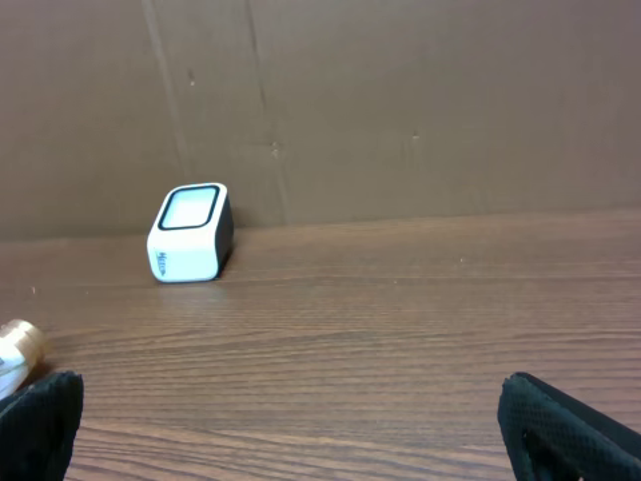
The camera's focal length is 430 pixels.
The estimated depth of the surface at x=506, y=56 from the camera is 52.2 centimetres.
The 3D distance between the surface at x=275, y=98 and the surface at x=506, y=56 comes to 28.7 centimetres.
Of the surface at x=8, y=194 and the surface at x=318, y=418, the shallower in depth is the surface at x=318, y=418.
